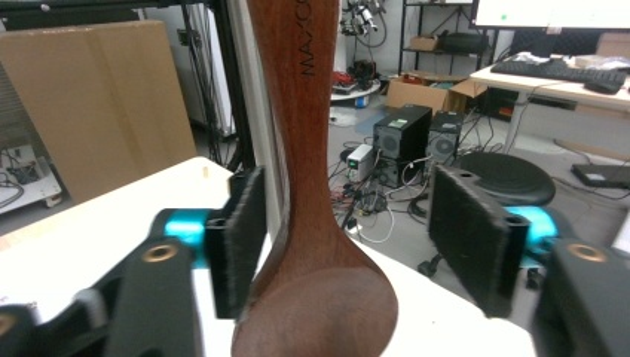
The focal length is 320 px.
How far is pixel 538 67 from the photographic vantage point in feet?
4.398

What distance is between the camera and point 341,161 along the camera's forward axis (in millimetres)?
2159

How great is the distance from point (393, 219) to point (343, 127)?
116.8 centimetres

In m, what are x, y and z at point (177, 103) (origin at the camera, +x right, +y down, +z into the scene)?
(-0.841, -0.455, 1.972)

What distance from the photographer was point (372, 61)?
10.714 feet

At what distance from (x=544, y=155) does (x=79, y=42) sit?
2762mm

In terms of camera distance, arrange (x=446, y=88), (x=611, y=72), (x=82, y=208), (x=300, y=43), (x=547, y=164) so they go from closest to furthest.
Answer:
(x=300, y=43) → (x=82, y=208) → (x=611, y=72) → (x=547, y=164) → (x=446, y=88)

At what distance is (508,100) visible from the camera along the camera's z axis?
2.561 metres

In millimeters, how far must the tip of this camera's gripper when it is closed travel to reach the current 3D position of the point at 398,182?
1743

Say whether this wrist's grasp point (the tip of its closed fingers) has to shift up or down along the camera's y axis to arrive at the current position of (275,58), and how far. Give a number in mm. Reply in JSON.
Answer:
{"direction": "up", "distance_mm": 34}

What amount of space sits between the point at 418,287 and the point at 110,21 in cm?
207.9

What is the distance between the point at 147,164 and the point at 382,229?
4.767 ft

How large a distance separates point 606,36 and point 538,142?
69.9cm

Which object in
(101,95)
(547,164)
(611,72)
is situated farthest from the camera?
(547,164)

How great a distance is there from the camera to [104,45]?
161.7 centimetres

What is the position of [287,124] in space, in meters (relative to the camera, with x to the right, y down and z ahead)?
(-0.007, -0.013, 0.081)

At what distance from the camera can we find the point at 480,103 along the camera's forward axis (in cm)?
268.9

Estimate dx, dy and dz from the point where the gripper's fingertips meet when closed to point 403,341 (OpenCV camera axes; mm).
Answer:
(93, 182, 257)

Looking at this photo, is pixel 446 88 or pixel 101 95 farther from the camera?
pixel 446 88

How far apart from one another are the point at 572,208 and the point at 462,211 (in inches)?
78.35

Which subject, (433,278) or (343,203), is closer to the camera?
(433,278)

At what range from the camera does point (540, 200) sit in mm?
946

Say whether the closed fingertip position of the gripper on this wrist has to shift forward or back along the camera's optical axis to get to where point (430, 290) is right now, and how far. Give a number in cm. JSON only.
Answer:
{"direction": "forward", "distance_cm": 31.8}

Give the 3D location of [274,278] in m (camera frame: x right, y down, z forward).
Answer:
(-0.012, 0.029, 0.094)

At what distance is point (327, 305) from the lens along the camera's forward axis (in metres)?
0.097

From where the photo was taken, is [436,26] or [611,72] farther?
[436,26]

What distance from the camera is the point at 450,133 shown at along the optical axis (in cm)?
161.7
